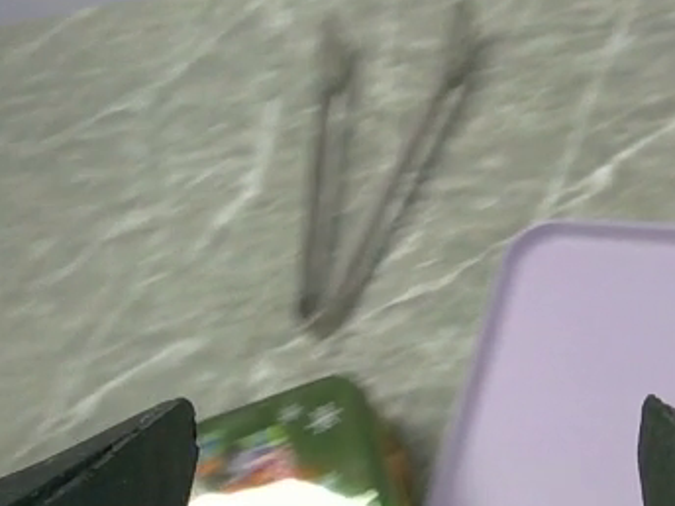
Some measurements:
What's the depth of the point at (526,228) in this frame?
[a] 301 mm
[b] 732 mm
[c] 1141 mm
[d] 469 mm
[d]

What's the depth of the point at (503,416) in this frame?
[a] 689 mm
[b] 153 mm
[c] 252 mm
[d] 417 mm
[d]

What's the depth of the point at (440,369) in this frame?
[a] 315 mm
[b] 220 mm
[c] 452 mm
[c]

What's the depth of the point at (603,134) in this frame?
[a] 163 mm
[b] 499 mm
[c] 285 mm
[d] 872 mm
[b]

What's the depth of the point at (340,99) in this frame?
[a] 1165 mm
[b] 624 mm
[b]

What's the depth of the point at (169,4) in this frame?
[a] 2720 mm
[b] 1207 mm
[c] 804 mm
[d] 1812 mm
[c]

